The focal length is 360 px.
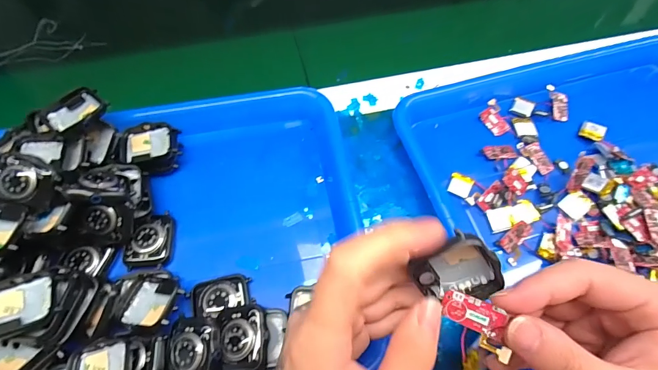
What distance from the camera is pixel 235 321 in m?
0.245

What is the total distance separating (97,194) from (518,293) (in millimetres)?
274

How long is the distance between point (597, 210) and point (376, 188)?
189 millimetres

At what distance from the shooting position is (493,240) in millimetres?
297

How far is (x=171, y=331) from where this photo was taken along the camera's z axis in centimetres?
24.7

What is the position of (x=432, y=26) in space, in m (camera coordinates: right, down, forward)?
(0.439, -0.672, 1.505)

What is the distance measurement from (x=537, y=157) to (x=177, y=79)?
1690 millimetres

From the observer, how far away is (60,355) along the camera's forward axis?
0.235m

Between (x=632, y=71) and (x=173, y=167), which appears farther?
(x=632, y=71)

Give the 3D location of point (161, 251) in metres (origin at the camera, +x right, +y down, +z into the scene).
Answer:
(-0.133, 0.053, 0.282)

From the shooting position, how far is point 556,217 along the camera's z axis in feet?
0.979

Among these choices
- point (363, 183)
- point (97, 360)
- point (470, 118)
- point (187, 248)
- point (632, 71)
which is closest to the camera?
point (97, 360)

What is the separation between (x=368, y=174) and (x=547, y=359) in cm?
19.8

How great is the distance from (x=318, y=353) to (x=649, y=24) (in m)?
1.400

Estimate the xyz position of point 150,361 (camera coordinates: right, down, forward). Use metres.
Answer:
(-0.118, 0.117, 0.234)

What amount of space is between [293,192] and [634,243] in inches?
11.13

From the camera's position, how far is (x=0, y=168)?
250 millimetres

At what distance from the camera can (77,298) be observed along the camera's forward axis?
245mm

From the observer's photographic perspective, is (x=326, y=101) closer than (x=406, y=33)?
Yes

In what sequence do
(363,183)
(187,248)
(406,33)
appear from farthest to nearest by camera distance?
1. (406,33)
2. (363,183)
3. (187,248)

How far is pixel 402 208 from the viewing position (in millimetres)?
311

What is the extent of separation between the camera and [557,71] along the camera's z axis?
358 mm
